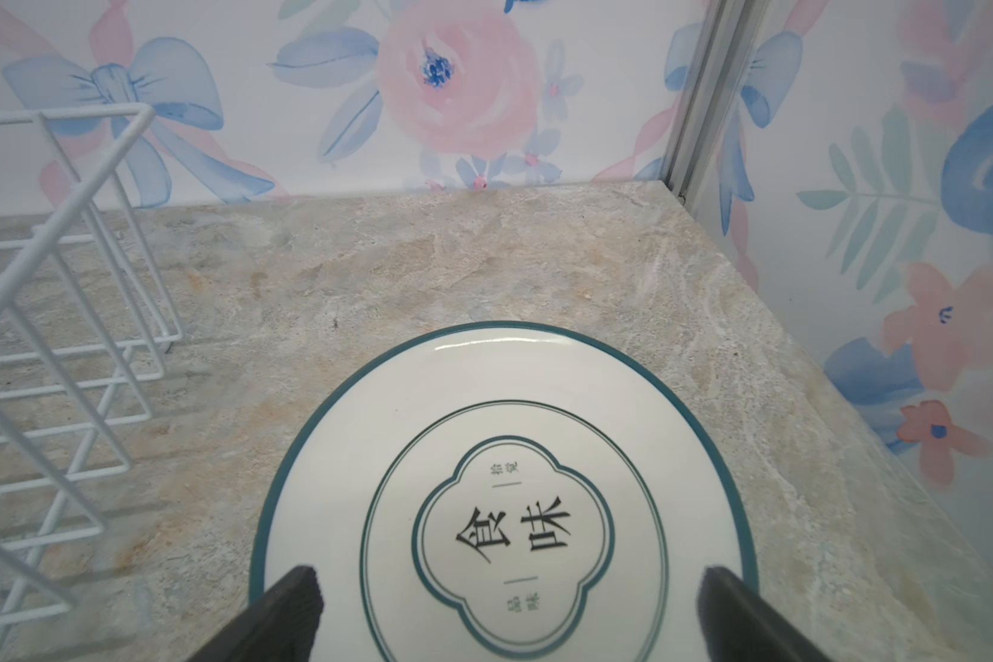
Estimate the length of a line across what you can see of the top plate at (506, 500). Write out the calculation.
Real size ~ 18.0 cm
Edge pixels: (260, 520), (745, 520)
Apparent size = 745 - 260 = 485 px
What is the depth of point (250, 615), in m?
0.077
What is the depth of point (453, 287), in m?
0.297
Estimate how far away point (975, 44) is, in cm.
21.3
